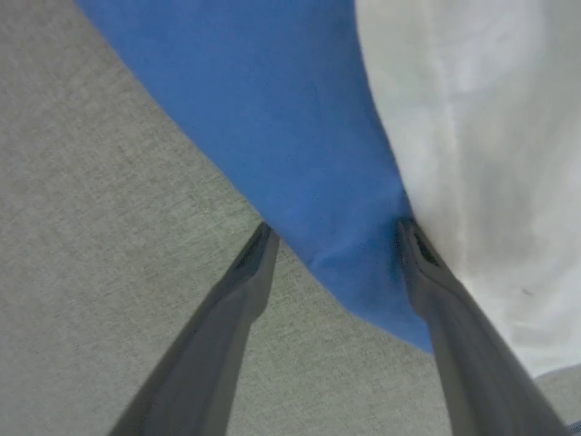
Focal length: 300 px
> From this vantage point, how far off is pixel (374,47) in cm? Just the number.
7.7
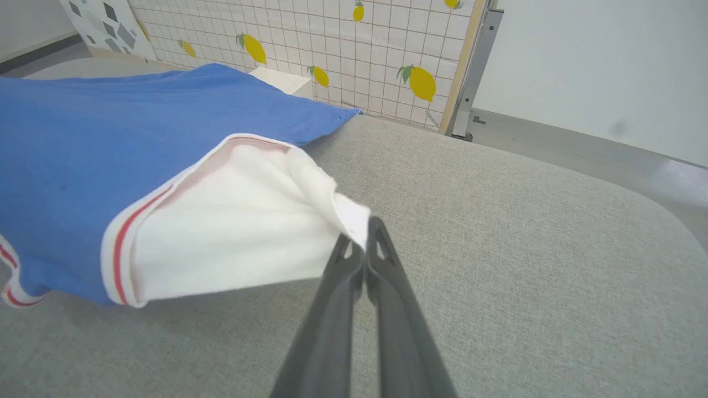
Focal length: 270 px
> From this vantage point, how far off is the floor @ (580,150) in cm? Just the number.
89.0
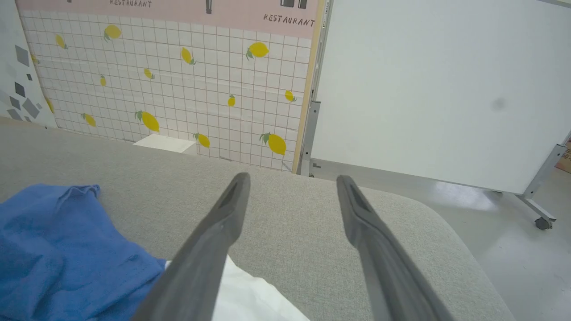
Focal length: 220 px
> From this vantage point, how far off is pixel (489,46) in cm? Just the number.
81.9
